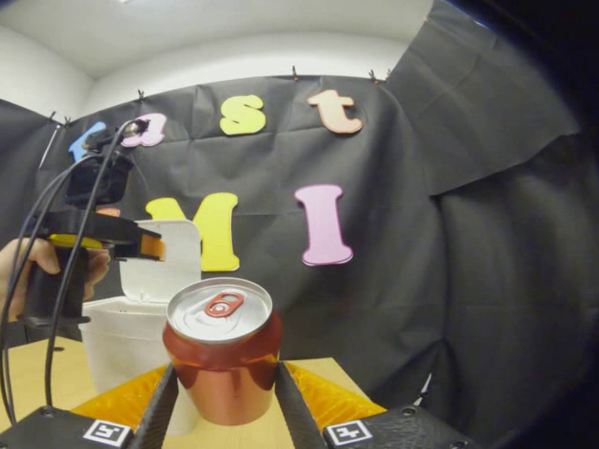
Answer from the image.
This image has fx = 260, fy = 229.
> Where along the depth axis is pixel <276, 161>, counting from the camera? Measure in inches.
roughly 36.3 inches
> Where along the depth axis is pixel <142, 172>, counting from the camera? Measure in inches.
roughly 34.6 inches
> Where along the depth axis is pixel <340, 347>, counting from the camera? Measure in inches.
roughly 29.9 inches
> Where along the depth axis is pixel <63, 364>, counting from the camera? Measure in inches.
roughly 15.9 inches
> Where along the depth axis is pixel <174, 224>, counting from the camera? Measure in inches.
roughly 19.6 inches
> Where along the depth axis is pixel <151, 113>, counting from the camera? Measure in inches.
roughly 38.3 inches
